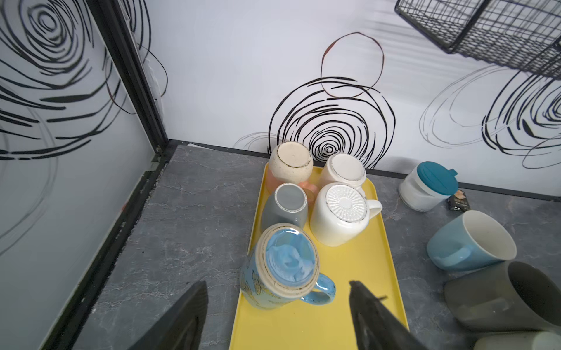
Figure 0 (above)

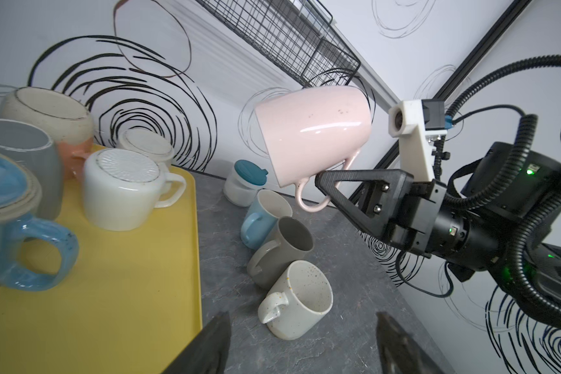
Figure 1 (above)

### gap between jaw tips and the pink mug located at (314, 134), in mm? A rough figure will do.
140 mm

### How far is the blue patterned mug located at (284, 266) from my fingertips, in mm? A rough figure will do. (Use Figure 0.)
141 mm

